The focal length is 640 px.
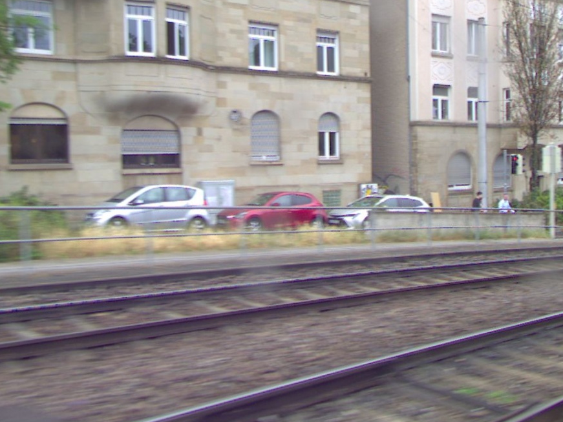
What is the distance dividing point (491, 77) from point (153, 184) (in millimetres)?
20133

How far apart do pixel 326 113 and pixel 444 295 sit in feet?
61.9

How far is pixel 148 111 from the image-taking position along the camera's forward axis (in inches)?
911

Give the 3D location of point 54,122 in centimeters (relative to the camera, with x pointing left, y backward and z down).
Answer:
(778, -2134, -290)

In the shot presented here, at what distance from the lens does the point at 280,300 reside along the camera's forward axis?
9.36 metres

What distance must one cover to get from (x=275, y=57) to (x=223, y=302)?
61.7 ft

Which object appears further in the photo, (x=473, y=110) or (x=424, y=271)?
(x=473, y=110)

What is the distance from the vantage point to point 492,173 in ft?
115

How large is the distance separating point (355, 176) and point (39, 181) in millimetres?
14018

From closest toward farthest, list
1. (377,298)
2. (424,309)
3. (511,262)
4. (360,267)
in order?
(424,309) < (377,298) < (360,267) < (511,262)

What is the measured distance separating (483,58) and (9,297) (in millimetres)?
30852

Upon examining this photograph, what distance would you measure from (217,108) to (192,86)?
176 centimetres

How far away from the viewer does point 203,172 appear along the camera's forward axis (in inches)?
964

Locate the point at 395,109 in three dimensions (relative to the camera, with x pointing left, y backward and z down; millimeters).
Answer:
(-5705, -31932, -4894)

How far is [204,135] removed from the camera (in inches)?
965

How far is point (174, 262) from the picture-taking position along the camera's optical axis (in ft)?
36.3

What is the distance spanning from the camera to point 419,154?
103 feet

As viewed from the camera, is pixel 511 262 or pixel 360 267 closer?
pixel 360 267

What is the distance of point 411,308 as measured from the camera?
8785 millimetres

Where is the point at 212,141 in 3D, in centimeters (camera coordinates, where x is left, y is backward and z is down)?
(272, -2471, -260)

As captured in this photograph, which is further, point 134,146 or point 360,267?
point 134,146

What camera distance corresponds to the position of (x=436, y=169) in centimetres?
3209

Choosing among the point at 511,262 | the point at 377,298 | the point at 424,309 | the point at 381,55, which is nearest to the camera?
the point at 424,309
